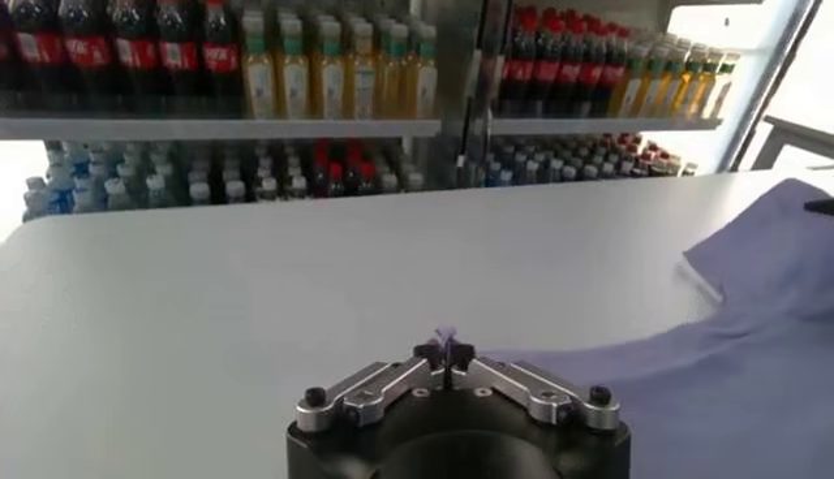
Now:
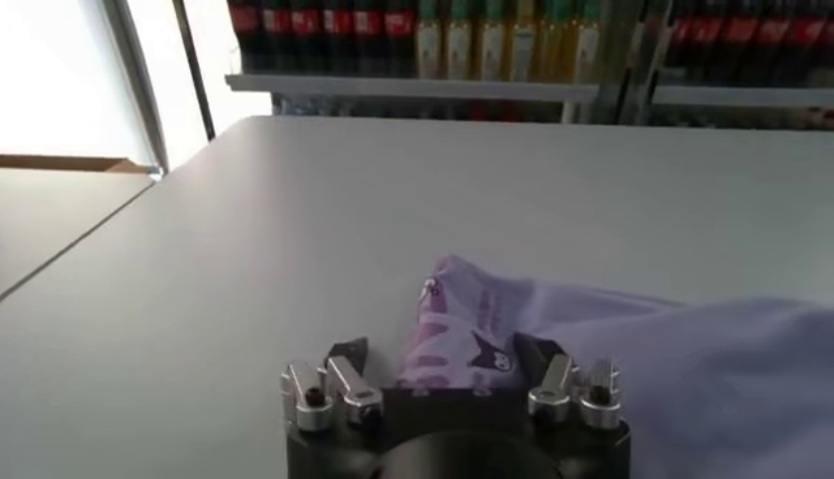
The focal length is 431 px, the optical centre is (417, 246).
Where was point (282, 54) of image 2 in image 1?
[58, 91]
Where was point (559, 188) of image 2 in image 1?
[478, 285]
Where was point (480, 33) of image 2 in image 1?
[318, 69]
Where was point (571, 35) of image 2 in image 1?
[410, 72]
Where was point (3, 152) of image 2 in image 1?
out of view
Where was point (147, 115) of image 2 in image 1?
out of view
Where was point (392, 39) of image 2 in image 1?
[216, 75]
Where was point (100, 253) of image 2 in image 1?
out of view
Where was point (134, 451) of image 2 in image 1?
out of view
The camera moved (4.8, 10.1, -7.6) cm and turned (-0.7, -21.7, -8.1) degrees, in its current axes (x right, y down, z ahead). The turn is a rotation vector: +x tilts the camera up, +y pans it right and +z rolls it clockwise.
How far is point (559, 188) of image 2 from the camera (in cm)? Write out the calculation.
Same point in image 1: (478, 285)
Lens distortion: small
Corrected for the turn = (478, 285) rotated by (0.7, 21.7, 8.1) degrees = (655, 307)
Shift in y = 307 - 188 = 119 px
Pixels from centre = 307 - 246 = 61 px
Depth = (focal length · move down - pixels from centre · move ahead) / shift = (431 · 10.1 - 61 · (-7.6)) / 119 = (4353.1 - (-463.6)) / 119 = 4816.7 / 119 = 40.5 cm
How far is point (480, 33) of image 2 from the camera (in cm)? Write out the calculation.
Same point in image 1: (318, 69)
Lens distortion: small
Corrected for the turn = (318, 69) rotated by (0.7, 21.7, 8.1) degrees = (509, 63)
Shift in y = 63 - 33 = 30 px
Pixels from centre = 63 - 246 = -183 px
Depth = (focal length · move down - pixels from centre · move ahead) / shift = (431 · 10.1 - (-183) · (-7.6)) / 30 = (4353.1 - 1390.8) / 30 = 2962.3 / 30 = 98.7 cm
